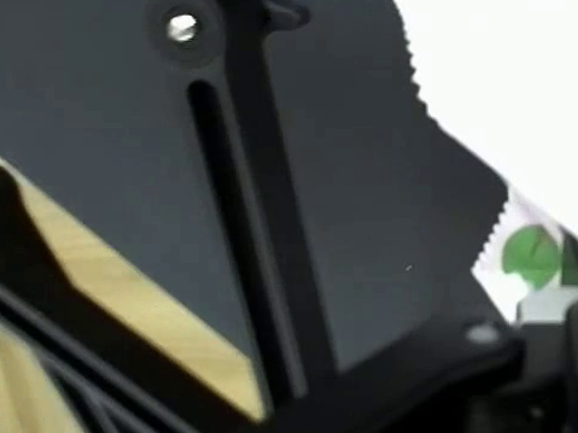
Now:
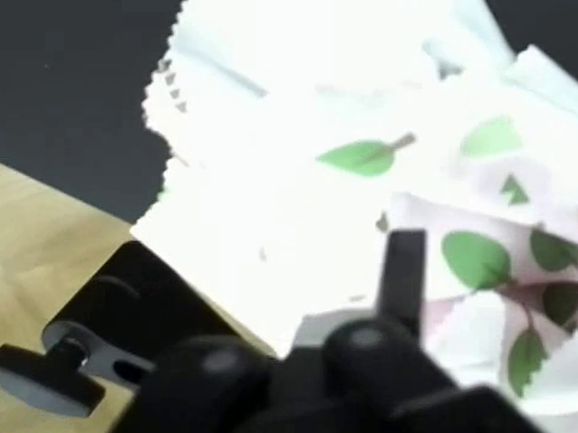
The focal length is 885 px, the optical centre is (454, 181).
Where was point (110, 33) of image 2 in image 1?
out of view
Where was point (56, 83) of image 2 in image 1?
out of view
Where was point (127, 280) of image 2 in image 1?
out of view
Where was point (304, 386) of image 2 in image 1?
on the gripper
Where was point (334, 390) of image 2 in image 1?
on the gripper
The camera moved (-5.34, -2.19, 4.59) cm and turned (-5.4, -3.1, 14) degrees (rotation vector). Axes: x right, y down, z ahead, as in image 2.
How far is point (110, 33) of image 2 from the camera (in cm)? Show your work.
Match in image 1: out of view, so can't triangulate
Depth by eye ≈ 46.8 cm
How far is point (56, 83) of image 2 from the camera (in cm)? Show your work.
Match in image 1: out of view, so can't triangulate
Depth by eye ≈ 48.8 cm
